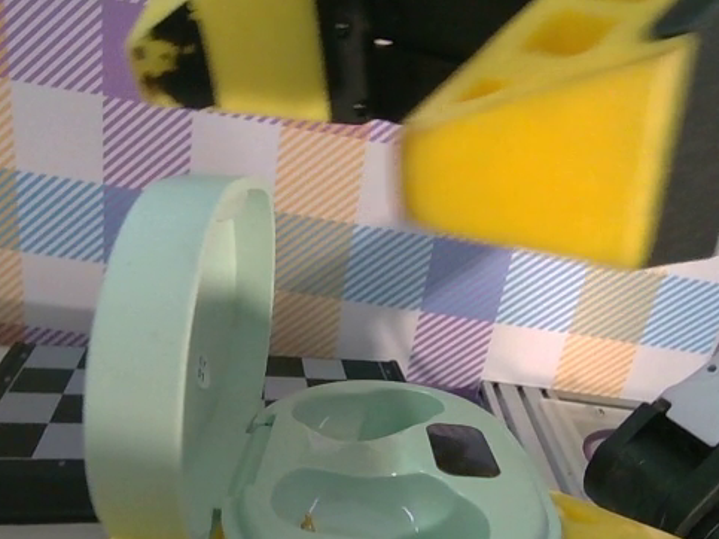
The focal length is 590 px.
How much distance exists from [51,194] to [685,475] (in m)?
0.623

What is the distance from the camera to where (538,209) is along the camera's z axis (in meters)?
0.081

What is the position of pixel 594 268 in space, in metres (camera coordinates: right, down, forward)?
(0.261, -0.001, 0.638)

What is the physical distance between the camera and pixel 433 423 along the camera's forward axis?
0.082m

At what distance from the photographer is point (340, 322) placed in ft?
2.170

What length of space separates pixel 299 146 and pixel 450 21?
45.0 centimetres

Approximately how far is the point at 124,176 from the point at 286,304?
213 millimetres

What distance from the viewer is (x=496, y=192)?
0.081 m

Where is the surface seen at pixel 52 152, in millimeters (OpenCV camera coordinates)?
(-310, -118, 611)

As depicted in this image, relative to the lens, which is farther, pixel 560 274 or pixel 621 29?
pixel 560 274

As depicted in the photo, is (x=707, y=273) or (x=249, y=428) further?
(x=707, y=273)

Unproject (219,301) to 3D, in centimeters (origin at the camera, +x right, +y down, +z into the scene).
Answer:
(-2.0, 0.5, 8.6)

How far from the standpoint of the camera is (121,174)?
617 mm

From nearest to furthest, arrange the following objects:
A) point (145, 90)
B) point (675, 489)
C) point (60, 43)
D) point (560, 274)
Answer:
point (145, 90)
point (675, 489)
point (60, 43)
point (560, 274)

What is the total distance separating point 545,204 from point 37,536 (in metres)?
0.427

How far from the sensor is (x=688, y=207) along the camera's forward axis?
8.5cm

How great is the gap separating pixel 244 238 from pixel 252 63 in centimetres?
8.5

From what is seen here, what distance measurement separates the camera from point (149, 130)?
1.976 ft

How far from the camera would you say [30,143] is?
60.9 centimetres

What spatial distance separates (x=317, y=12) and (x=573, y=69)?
11.2 cm

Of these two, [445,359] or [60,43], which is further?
[445,359]

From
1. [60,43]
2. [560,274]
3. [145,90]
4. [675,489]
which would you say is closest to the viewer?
[145,90]

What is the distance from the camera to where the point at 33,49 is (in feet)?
1.904
